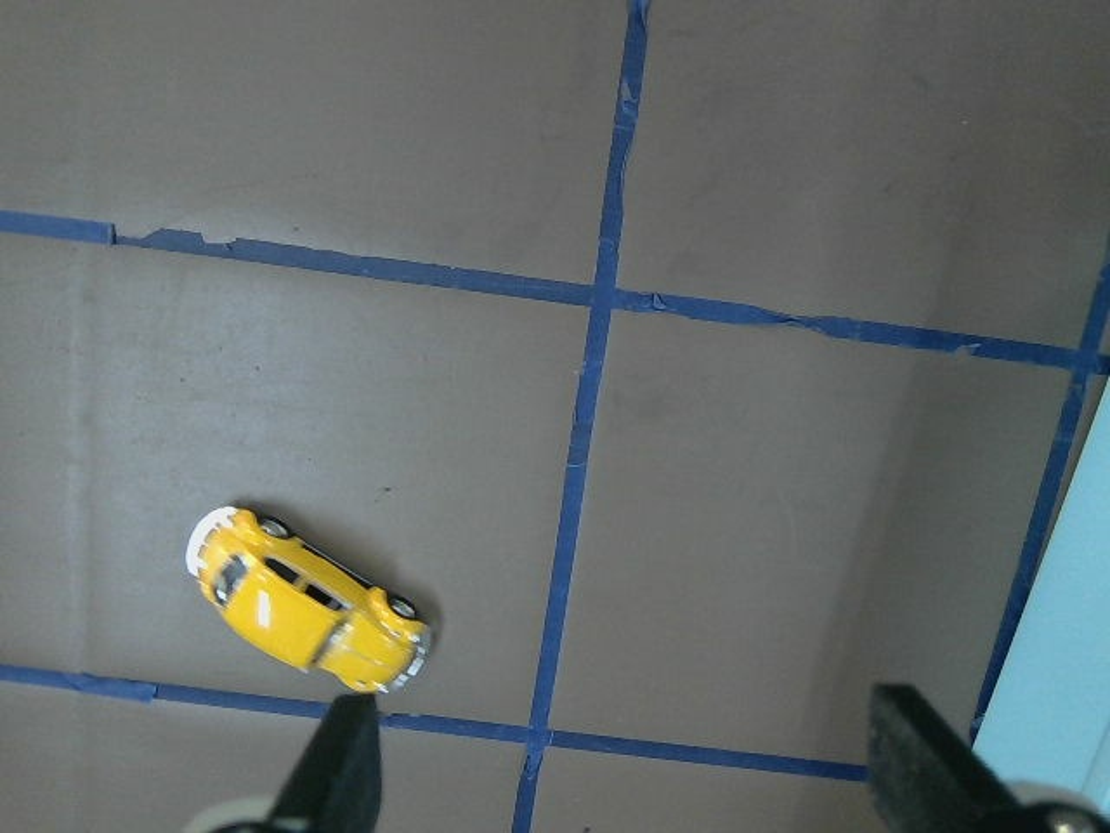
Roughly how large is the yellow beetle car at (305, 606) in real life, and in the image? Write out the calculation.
Physical span ≈ 13.5 cm
Endpoints: (191, 536), (414, 674)
Span in pixels = √((414 - 191)² + (674 - 536)²) = 262 px
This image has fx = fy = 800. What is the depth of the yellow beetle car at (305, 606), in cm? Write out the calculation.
Depth = focal length · physical span / span in pixels = 800 · 13.5 / 262 = 41.2 cm
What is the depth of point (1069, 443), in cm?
39.7
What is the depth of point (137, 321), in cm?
38.6
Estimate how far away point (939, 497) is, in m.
0.405
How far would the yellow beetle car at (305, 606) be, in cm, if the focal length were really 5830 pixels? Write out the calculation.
Depth = focal length · physical span / span in pixels = 5830 · 13.5 / 262 = 300.4 cm
